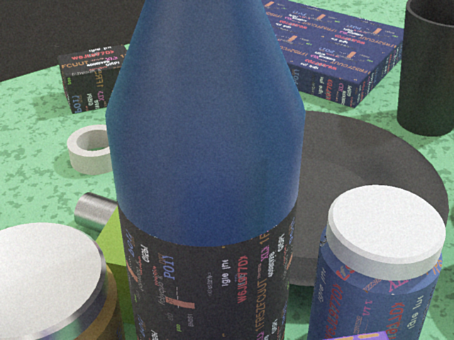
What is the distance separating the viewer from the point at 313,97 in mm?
597

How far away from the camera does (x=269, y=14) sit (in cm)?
69.0

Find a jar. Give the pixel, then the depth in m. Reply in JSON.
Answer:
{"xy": [376, 265], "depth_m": 0.270}

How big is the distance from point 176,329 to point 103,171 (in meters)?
0.27

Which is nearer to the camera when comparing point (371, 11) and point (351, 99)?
point (351, 99)

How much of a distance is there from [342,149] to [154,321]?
0.29 m

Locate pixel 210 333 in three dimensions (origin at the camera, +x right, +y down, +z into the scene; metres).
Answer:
(-0.007, 0.069, 0.251)

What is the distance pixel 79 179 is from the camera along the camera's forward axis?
1.615 ft

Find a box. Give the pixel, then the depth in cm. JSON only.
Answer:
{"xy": [91, 76], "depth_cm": 55.6}

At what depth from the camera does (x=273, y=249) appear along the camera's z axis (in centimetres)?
23.6

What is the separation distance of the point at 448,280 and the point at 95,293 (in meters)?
0.25

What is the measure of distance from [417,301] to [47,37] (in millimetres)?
651

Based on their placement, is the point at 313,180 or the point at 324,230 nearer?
the point at 324,230

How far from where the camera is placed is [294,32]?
2.135 feet

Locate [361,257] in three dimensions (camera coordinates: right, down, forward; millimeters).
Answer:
(61, 40, 272)

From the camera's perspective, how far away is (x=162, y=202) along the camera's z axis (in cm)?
21.1

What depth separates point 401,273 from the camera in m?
0.27

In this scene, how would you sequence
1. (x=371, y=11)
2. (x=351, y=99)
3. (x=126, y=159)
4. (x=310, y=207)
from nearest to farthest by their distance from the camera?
1. (x=126, y=159)
2. (x=310, y=207)
3. (x=351, y=99)
4. (x=371, y=11)

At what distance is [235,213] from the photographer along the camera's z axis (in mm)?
212
